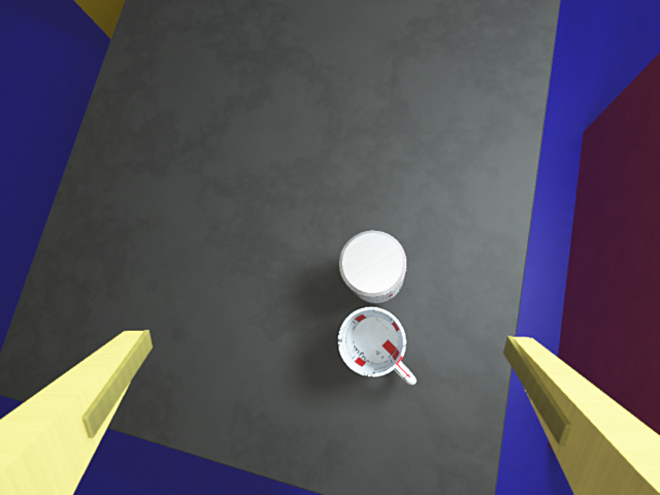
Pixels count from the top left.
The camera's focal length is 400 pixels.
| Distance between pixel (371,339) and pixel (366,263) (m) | 0.132 m |
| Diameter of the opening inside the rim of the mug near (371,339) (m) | 0.069 m |
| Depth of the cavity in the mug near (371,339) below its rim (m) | 0.088 m |
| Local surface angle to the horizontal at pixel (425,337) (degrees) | 0° |
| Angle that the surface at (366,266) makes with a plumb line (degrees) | 90° |
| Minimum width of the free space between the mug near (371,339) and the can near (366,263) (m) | 0.011 m |
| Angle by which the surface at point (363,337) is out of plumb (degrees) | 90° |
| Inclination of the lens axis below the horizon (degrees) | 75° |
